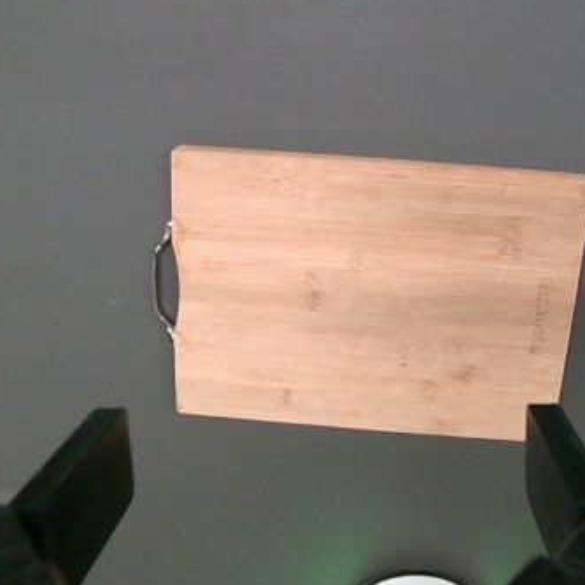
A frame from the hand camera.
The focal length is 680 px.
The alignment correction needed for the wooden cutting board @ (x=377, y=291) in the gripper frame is 0.013 m right and 0.053 m down.
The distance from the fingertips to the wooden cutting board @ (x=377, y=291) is 0.396 m.
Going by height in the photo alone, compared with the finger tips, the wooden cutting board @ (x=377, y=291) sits higher.
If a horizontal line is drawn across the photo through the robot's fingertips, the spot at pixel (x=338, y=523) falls below it.
